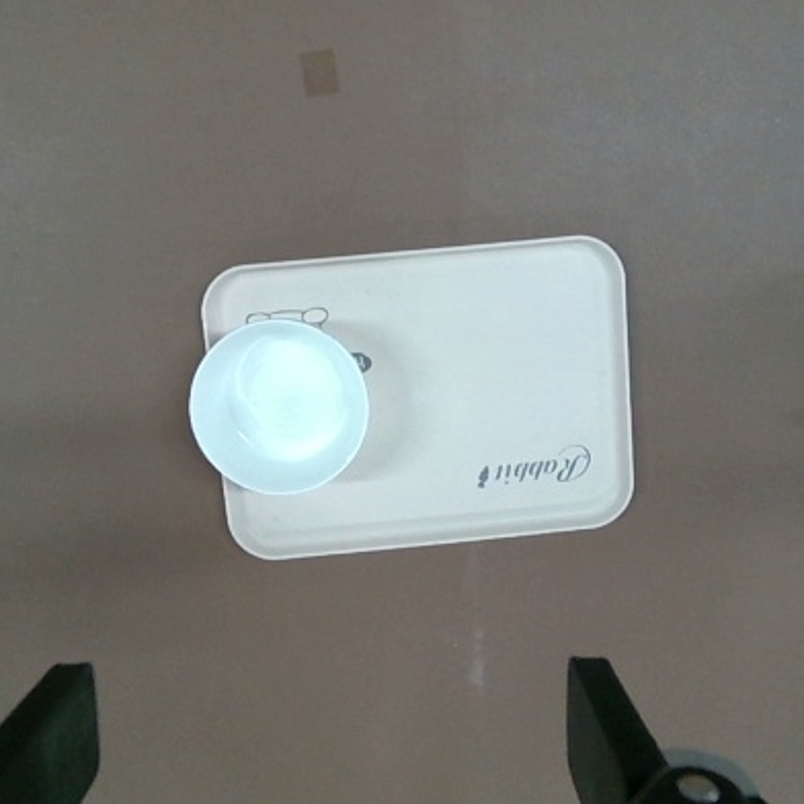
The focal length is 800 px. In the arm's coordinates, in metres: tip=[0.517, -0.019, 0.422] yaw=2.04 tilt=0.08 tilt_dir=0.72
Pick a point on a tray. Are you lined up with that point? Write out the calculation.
Tray: pixel (526, 386)
Spot straight below the gripper: (359, 374)
Gap right in the image ≈ 0.122 m
Gap up in the image ≈ -0.022 m
Image right, in the arm's axes = (cos(yaw), sin(yaw)) = (cos(2.04), sin(2.04)) = (-0.452, 0.892)
Image up, in the arm's axes = (-sin(yaw), cos(yaw)) = (-0.892, -0.452)
Move = gap right × image right + gap up × image up = 0.122 × (-0.452, 0.892) + (-0.022) × (-0.892, -0.452) = (-0.036, 0.119) m
New position = tip + move = (0.517, -0.019) + (-0.036, 0.119) = (0.481, 0.100) m
Distance to move = √((-0.036)² + 0.119²) = 0.124 m
Lined up (within 0.02 m)? 0.124 ≥ 0.02, so no
